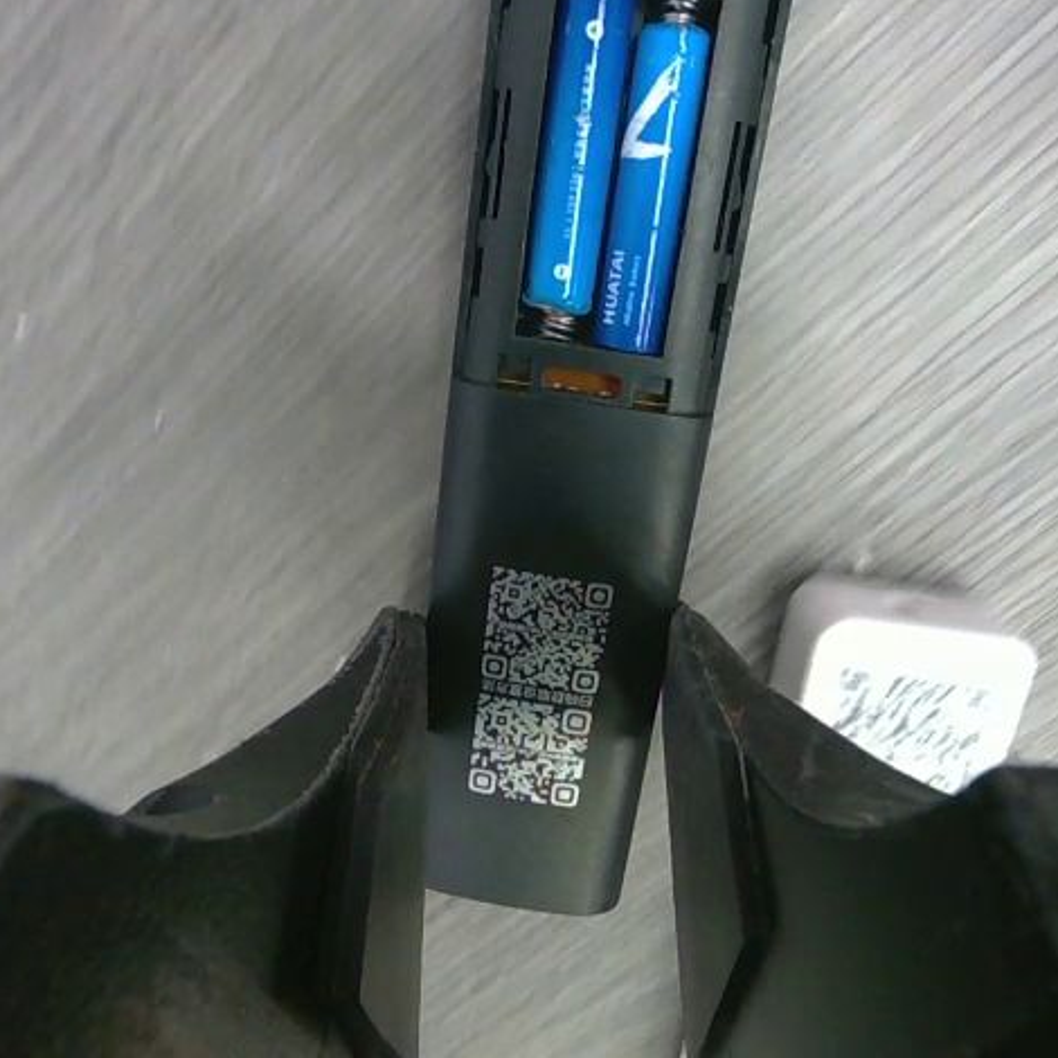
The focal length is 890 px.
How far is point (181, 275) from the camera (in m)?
0.141
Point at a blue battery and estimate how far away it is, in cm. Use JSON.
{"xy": [671, 61], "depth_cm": 11.5}
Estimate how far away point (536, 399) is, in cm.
12.9
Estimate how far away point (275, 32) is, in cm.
12.9
